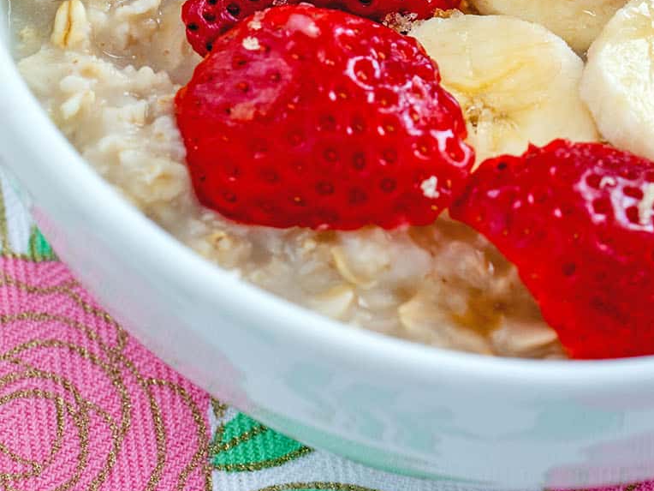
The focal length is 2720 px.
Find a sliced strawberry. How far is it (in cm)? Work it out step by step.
Location: (321, 124)
Opposite edges: (175, 100), (472, 152)
Apparent span = sqrt((472 - 175)**2 + (152 - 100)**2) = 302 px
Actual span ~ 4.0 cm
Distance from the camera = focal length * actual span / apparent span = 2720 * 4.0 / 302 = 36.0 cm
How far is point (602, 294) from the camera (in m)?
0.353
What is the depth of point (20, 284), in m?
0.400
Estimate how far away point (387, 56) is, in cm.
37.1
